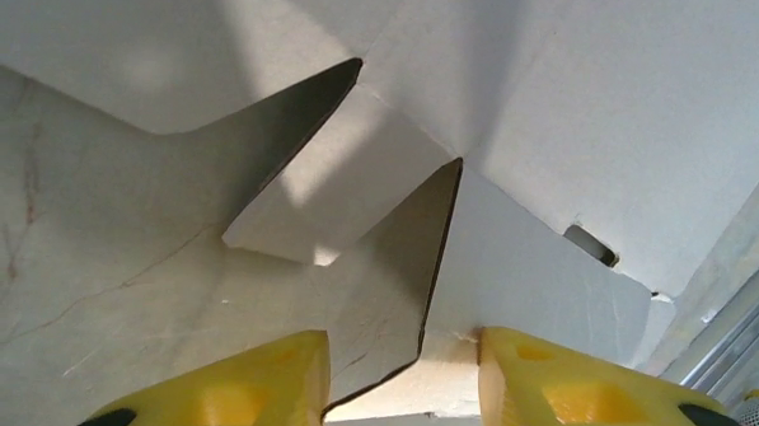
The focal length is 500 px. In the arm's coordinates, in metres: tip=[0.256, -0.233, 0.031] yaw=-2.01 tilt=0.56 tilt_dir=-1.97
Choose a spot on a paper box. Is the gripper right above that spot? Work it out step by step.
Paper box: at (572, 51)
Where the gripper would land: (365, 310)
Gap right in the picture ≈ 0.050 m
Gap up in the picture ≈ 0.048 m
Picture right, in the arm's axes = (cos(yaw), sin(yaw)) = (cos(-2.01), sin(-2.01)) = (-0.425, -0.905)
Picture up, in the arm's axes = (-sin(yaw), cos(yaw)) = (0.905, -0.425)
Move = gap right × picture right + gap up × picture up = 0.050 × (-0.425, -0.905) + 0.048 × (0.905, -0.425) = (0.022, -0.066) m
New position = tip + move = (0.256, -0.233) + (0.022, -0.066) = (0.278, -0.299) m
Length of the move = √(0.022² + (-0.066)²) = 0.070 m
Lined up (within 0.02 m)? 0.070 ≥ 0.02, so no
